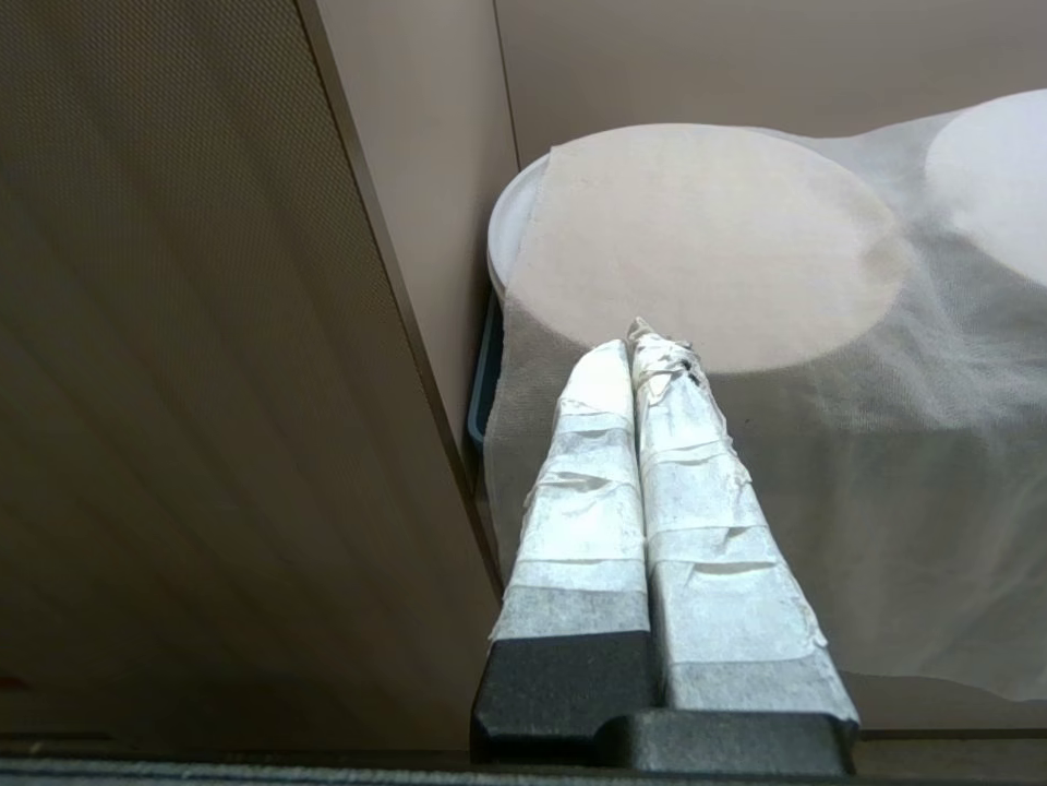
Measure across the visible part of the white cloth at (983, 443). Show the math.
Actual size ≈ 36.3 cm
Endpoints: (983, 162), (983, 688)
Apparent size = 688 − 162 = 526 px
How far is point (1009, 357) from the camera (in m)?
0.358
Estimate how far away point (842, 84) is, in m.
0.565
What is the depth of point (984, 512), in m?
0.378
